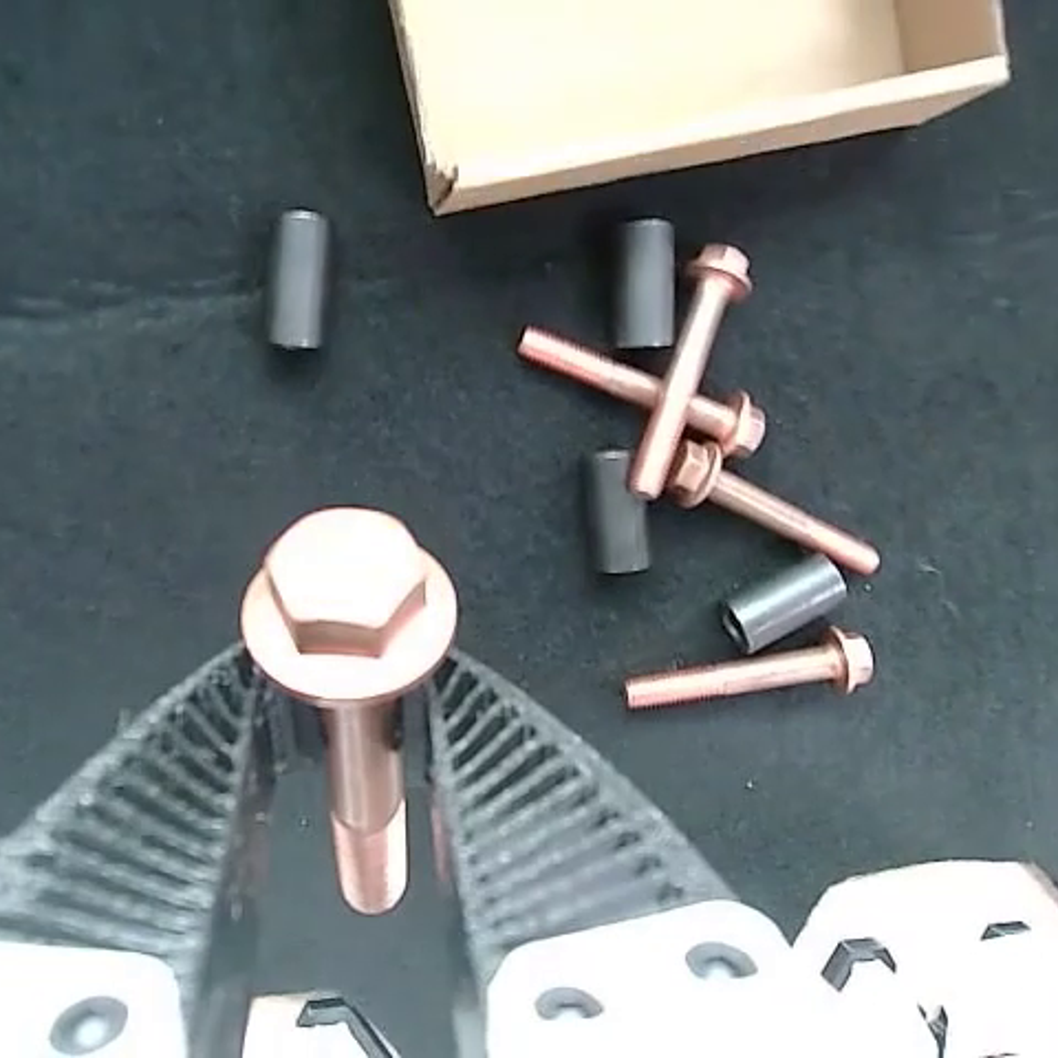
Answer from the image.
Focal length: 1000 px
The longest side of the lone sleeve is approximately 3.9 cm.
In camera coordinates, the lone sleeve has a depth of 27.4 cm.
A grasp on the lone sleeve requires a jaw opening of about 1.7 cm.
